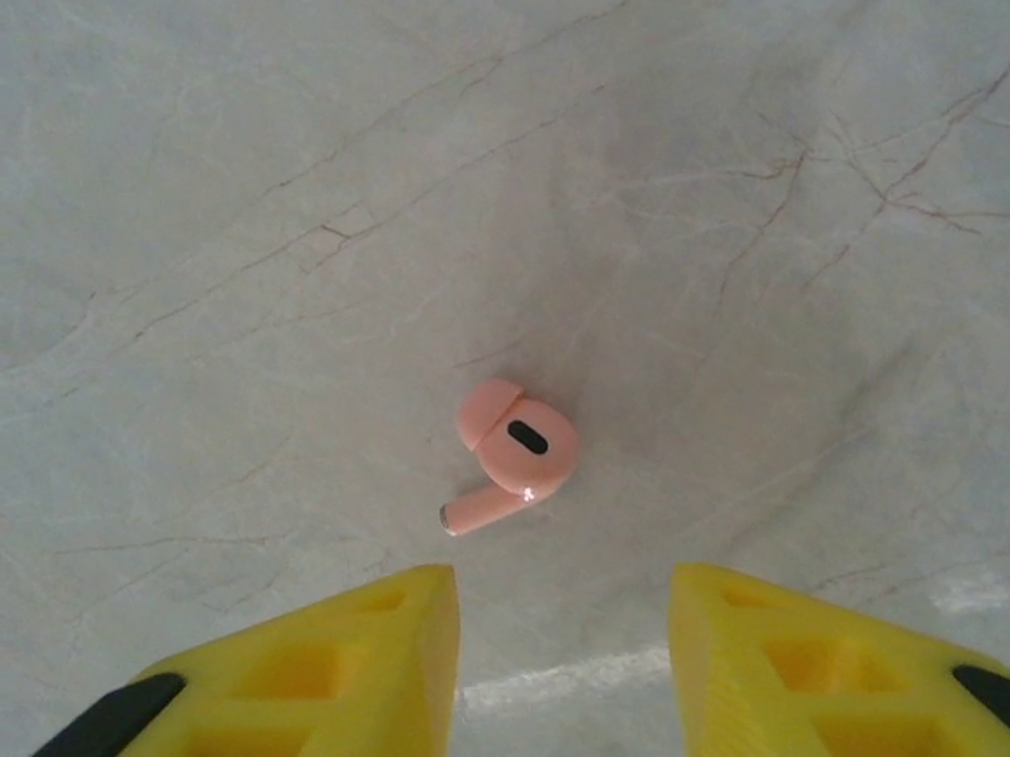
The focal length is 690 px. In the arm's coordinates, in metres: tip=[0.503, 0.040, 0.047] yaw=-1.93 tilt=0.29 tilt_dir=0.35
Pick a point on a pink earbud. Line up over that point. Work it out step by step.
Pink earbud: at (520, 442)
Spot straight below the gripper: (592, 498)
Gap right in the picture ≈ -0.010 m
Gap up in the picture ≈ 0.015 m
Picture right, in the arm's axes = (cos(yaw), sin(yaw)) = (cos(-1.93), sin(-1.93)) = (-0.352, -0.936)
Picture up, in the arm's axes = (-sin(yaw), cos(yaw)) = (0.936, -0.352)
Move = gap right * picture right + gap up * picture up = -0.010 * (-0.352, -0.936) + 0.015 * (0.936, -0.352) = (0.018, 0.004) m
Goal = tip + move = (0.503, 0.040) + (0.018, 0.004) = (0.521, 0.044) m
Length of the move = sqrt(0.018^2 + 0.004^2) = 0.018 m
Already lined up (within 0.02 m)? 0.018 < 0.02, so yes
